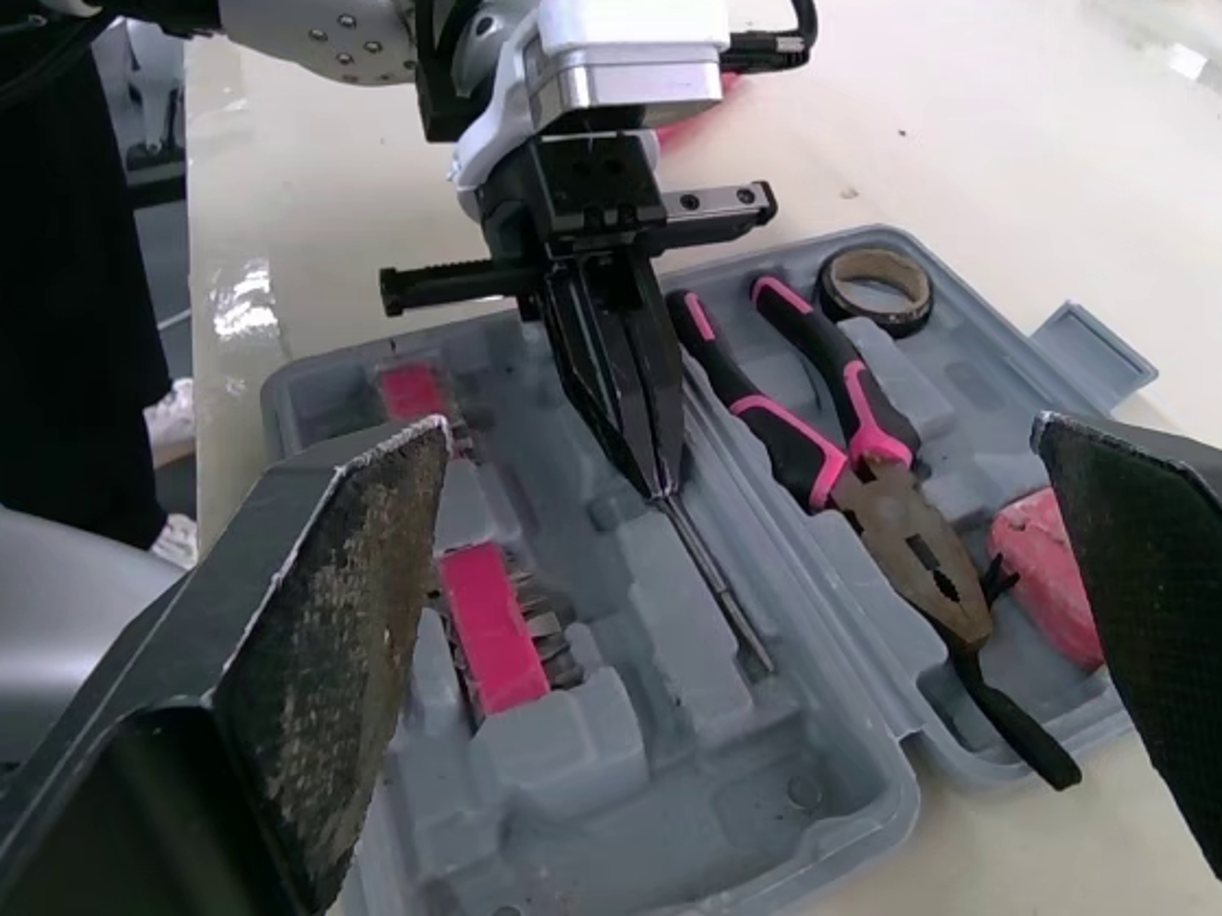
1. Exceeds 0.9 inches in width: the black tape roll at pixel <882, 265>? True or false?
True.
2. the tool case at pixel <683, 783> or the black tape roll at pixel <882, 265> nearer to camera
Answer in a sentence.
The nearer to the camera, of the tool case at pixel <683, 783> and the black tape roll at pixel <882, 265>, is the tool case.
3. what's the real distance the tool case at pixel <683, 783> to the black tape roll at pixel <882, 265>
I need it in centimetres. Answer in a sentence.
The Euclidean distance from the tool case at pixel <683, 783> to the black tape roll at pixel <882, 265> measures 21.1 centimetres.
